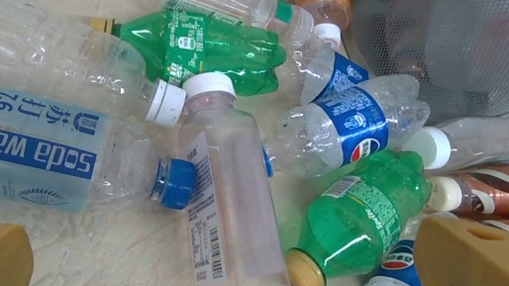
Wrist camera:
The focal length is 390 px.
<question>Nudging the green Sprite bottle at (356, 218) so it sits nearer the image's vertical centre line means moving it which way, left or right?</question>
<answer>Left</answer>
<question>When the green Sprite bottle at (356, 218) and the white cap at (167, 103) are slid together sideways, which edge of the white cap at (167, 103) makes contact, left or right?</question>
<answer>Right</answer>
